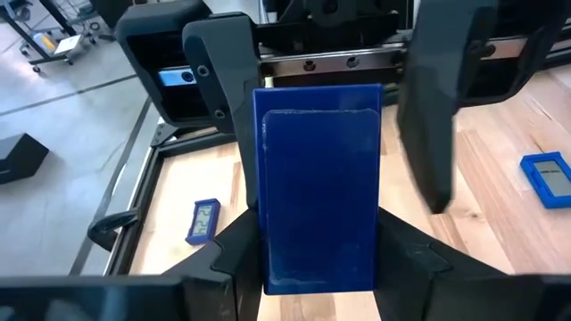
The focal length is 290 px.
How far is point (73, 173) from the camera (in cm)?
199.9
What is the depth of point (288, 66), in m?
0.122
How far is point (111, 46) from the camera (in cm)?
335.4
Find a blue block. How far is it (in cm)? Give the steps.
Position in the image: (318, 121)
Endpoints: (317, 87), (324, 291)
Size in the image = sqrt((324 - 317)^2 + (291 - 87)^2) = 204 px
Actual size: about 5.9 cm
Depth = focal length * actual size / size in the image = 290 * 5.9 / 204 = 8.4 cm
